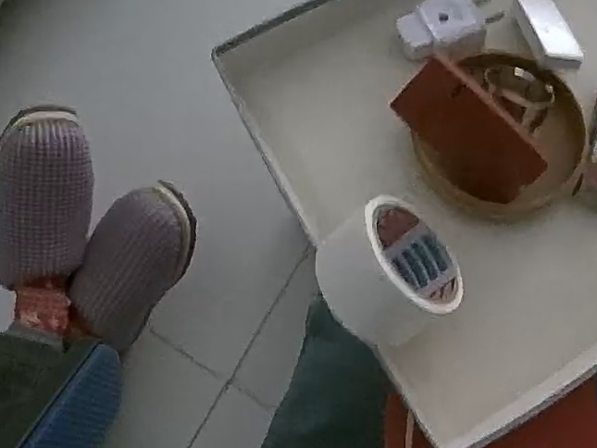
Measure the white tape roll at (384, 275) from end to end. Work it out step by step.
True span ≈ 4.8 cm
Edges: (343, 222), (425, 325)
Span in pixels = √((425 − 343)² + (325 − 222)²) = 132 px
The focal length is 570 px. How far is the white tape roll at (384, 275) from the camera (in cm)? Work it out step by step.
Depth = focal length × true span / span in pixels = 570 × 4.8 / 132 = 20.7 cm
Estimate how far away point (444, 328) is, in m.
0.244
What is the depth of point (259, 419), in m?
0.655
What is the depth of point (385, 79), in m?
0.284
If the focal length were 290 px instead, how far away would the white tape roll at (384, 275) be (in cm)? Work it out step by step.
Depth = focal length × true span / span in pixels = 290 × 4.8 / 132 = 10.5 cm
